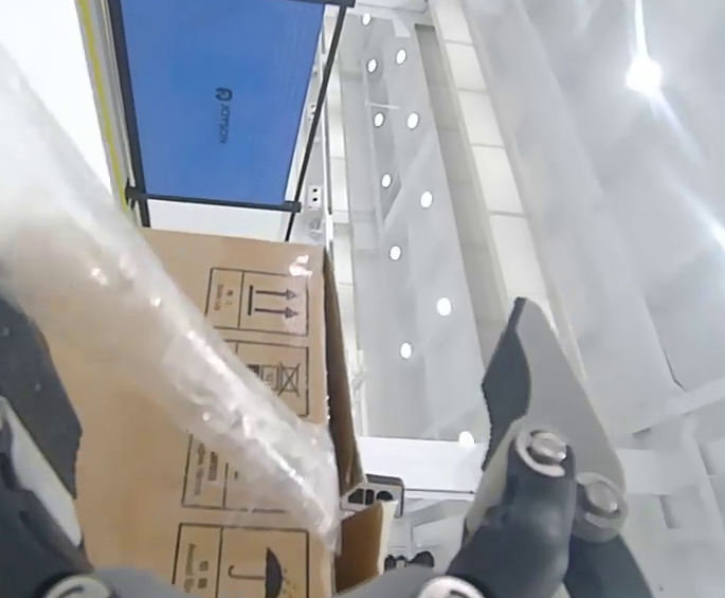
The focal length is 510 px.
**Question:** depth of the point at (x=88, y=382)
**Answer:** 0.191 meters

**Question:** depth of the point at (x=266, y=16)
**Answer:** 2.115 meters

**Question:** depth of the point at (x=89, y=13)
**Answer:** 2.030 meters

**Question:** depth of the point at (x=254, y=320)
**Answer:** 0.227 meters

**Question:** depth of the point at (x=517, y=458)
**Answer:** 0.084 meters

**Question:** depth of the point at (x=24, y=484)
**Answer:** 0.069 meters

